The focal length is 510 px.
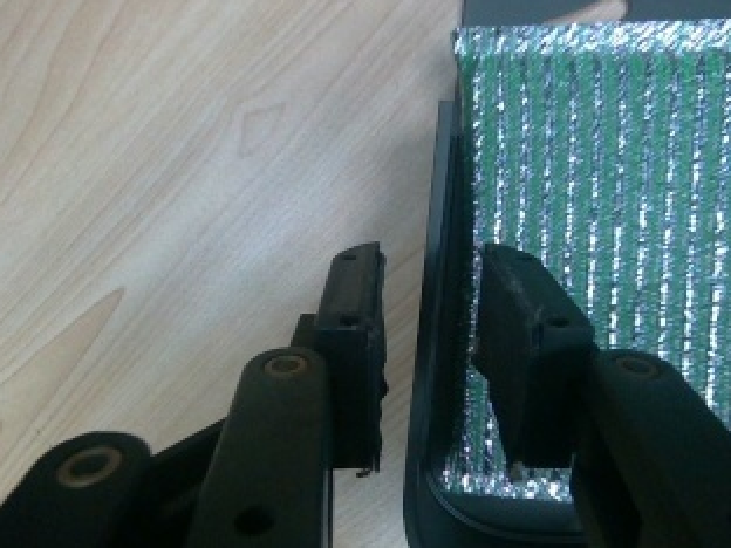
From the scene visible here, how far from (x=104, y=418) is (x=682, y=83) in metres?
0.202

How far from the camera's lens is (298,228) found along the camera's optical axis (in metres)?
0.166

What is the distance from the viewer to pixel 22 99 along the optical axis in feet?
0.602

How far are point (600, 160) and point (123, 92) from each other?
6.05 inches

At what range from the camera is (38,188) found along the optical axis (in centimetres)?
18.4

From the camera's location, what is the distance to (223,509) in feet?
0.168

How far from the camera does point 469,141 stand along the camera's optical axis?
0.119 meters

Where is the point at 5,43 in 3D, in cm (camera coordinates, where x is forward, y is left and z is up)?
(18.3, 12.7, 8.2)

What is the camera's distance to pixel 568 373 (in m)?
0.075

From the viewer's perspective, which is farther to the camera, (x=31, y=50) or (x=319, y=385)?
(x=31, y=50)

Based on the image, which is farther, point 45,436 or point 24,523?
point 45,436

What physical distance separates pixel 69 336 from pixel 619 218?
182mm

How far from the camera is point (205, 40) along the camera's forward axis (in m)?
0.168

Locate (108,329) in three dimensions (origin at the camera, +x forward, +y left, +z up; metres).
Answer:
(0.182, 0.090, -0.019)

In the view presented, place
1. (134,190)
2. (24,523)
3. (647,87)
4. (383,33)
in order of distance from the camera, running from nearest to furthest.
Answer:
(24,523) < (647,87) < (383,33) < (134,190)

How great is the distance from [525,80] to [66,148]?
6.15 inches

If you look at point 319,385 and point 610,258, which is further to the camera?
point 610,258

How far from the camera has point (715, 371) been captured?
4.37 inches

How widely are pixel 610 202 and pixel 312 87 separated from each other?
9.7 centimetres

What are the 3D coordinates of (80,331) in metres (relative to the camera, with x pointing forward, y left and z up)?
(0.184, 0.101, -0.020)

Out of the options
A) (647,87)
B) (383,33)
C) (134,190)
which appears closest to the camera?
(647,87)

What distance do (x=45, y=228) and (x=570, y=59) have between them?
17.9 cm

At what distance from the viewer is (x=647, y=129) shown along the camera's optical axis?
108mm
